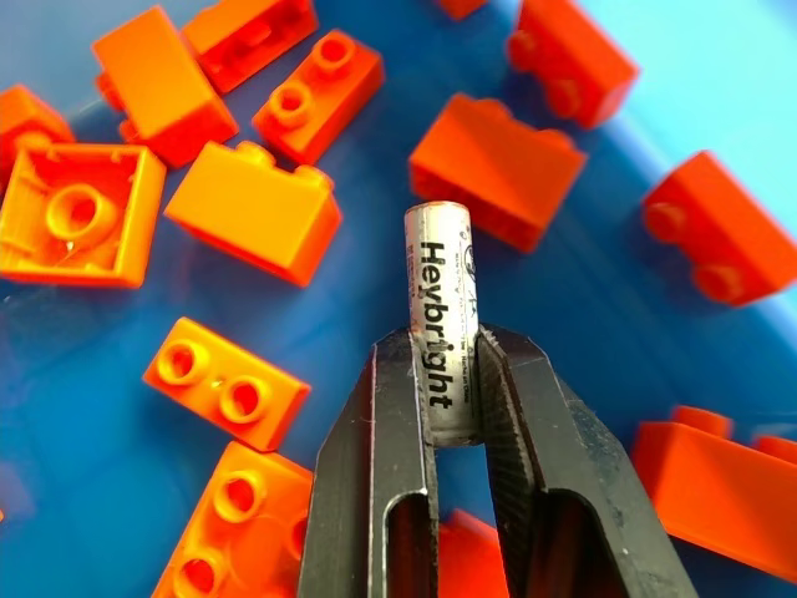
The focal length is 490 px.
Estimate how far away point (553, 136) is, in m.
0.112
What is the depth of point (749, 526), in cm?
9.2
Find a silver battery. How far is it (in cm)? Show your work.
Position in the image: (441, 273)
Edge pixels: (437, 202), (450, 445)
Apparent span = sqrt((450 - 437)^2 + (445 - 202)^2) = 243 px
True span ≈ 4.9 cm
Depth = focal length * true span / apparent span = 490 * 4.9 / 243 = 9.9 cm
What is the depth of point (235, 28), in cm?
12.5
